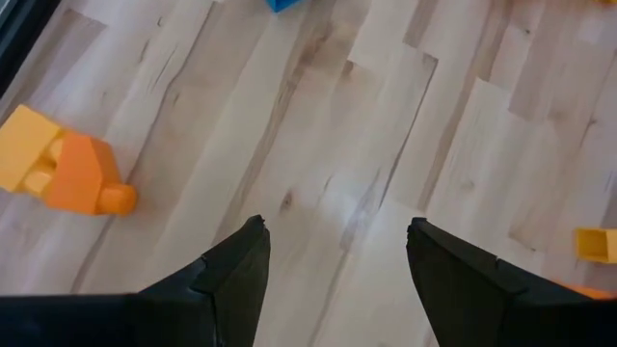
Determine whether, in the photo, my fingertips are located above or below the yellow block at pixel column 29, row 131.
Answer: Below.
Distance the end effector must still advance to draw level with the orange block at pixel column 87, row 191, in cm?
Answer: Approximately 13.5 cm.
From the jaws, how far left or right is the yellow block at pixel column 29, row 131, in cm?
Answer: Left by 24.0 cm.
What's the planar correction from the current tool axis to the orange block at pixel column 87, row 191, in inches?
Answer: Left by 7.6 in / down by 1.6 in.
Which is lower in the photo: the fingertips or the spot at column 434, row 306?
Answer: The spot at column 434, row 306.
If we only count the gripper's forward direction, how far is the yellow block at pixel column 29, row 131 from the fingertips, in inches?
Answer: Approximately 5.9 in.
